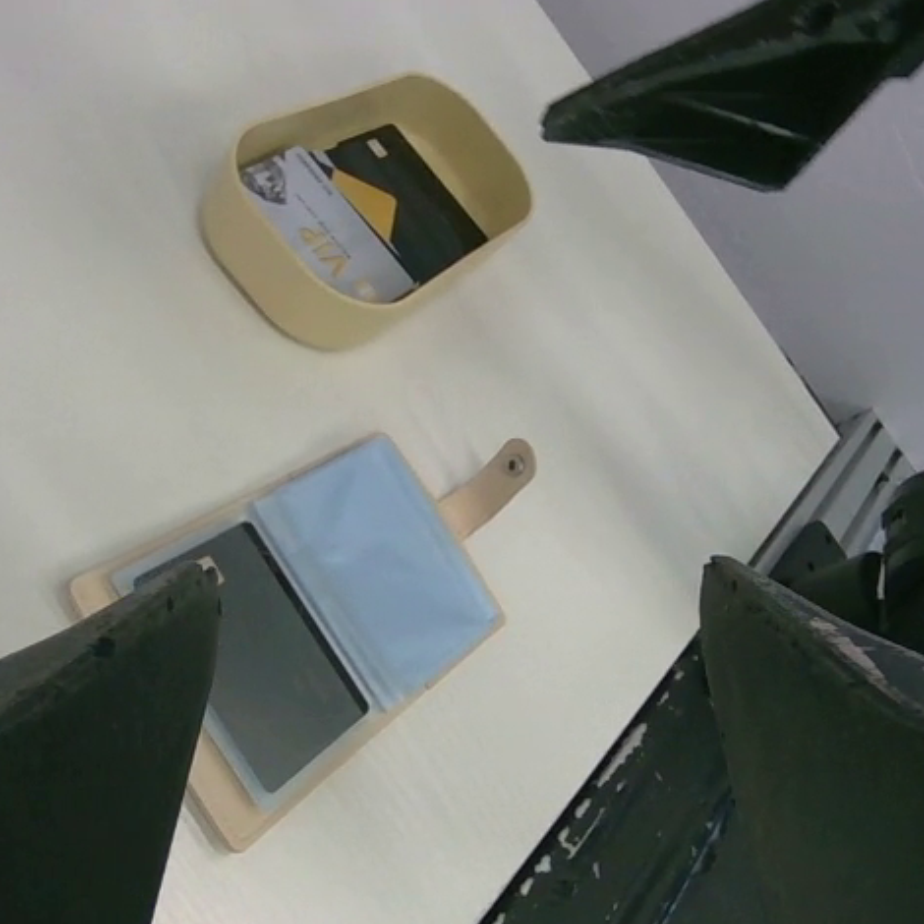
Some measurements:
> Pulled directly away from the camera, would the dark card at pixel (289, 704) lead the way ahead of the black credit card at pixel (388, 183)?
No
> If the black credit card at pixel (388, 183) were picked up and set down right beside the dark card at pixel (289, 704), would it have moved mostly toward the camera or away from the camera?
Toward the camera
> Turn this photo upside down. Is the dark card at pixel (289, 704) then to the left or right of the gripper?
Right
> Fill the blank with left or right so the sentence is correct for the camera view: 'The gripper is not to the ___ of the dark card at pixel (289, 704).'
Left
